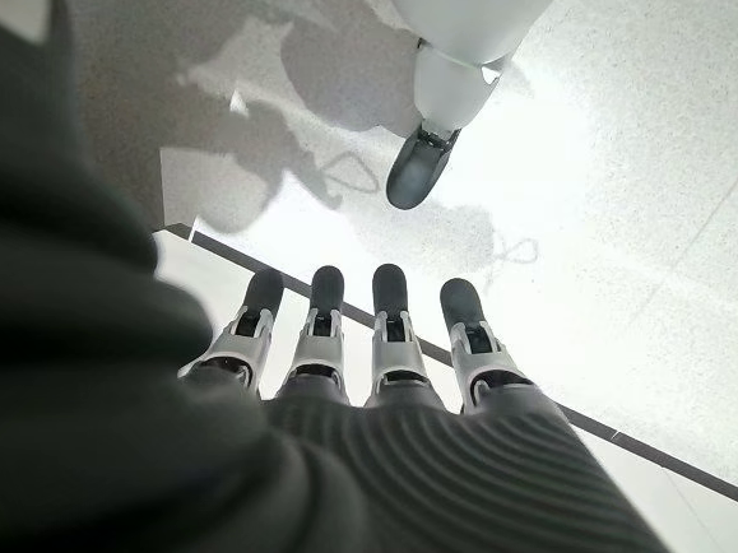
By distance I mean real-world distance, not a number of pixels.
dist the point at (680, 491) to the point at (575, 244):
36.1 centimetres
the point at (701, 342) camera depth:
60.7 centimetres
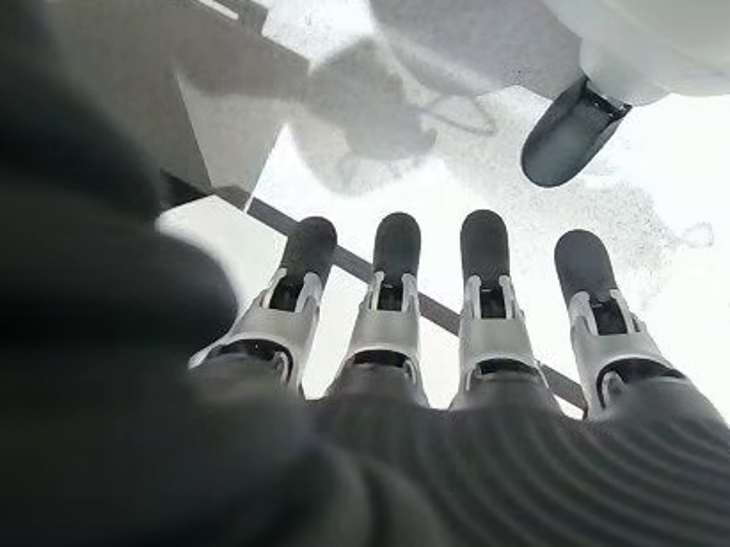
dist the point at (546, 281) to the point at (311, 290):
50.8 centimetres
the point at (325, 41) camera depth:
57.9 centimetres
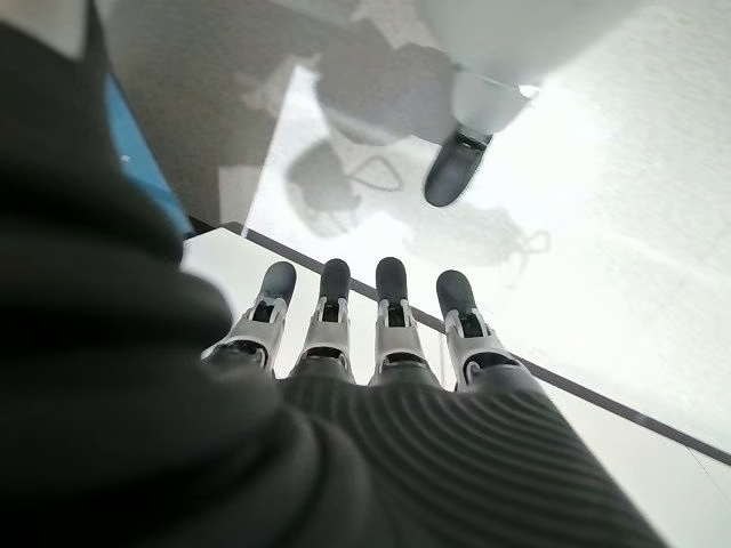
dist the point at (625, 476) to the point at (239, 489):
53.4 centimetres
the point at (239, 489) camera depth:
4.8 centimetres
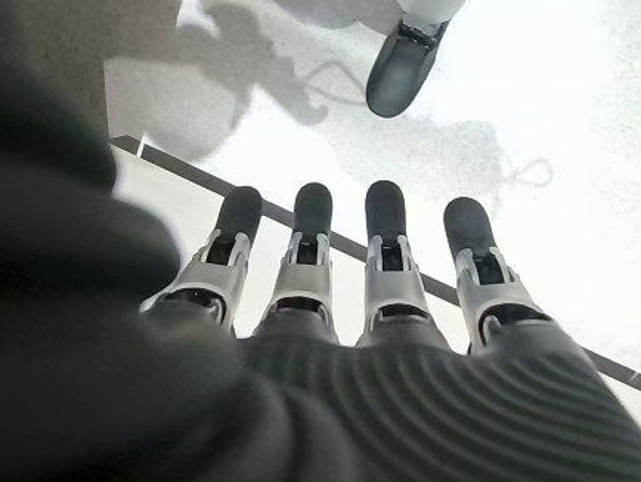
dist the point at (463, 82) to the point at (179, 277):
52.8 centimetres
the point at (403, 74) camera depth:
51.2 centimetres
